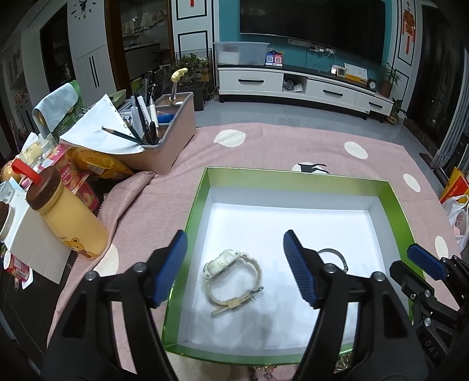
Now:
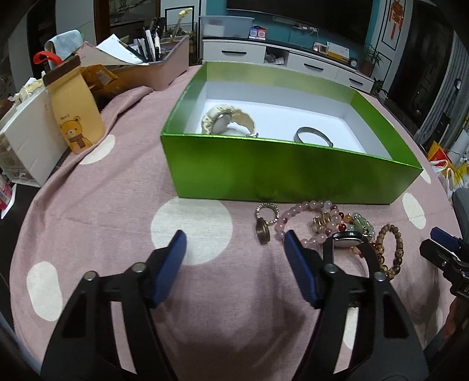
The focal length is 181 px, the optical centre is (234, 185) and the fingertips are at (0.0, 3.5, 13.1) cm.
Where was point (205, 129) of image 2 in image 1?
[206, 286]
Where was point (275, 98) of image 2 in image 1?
[291, 201]
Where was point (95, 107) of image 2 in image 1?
[92, 215]
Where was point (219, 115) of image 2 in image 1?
[220, 271]
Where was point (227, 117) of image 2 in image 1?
[228, 269]
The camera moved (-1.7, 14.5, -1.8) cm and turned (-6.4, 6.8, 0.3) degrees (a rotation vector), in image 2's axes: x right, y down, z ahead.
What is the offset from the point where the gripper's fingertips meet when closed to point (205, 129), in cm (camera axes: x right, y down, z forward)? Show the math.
Match in image 1: (206, 286)
Lens distortion: too large to triangulate
Depth by eye ≈ 18.5 cm
Right of the camera ≈ -3.1 cm
Down from the camera ≈ -6.0 cm
Offset = (right, down, depth) − fingertips = (-3.1, -6.0, 18.5) − (0.0, 3.5, 13.1) = (-3.1, -9.5, 5.4) cm
If I closed now, would that point be between the fingertips? no
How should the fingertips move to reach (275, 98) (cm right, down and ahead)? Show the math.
Match in image 1: (291, 201)
Lens distortion: too large to triangulate
Depth by eye ≈ 27.9 cm
Right of the camera ≈ 7.0 cm
Down from the camera ≈ -14.9 cm
Offset = (right, down, depth) − fingertips = (7.0, -14.9, 27.9) − (0.0, 3.5, 13.1) = (7.0, -18.4, 14.8) cm
If I closed now, would that point be between the fingertips? no
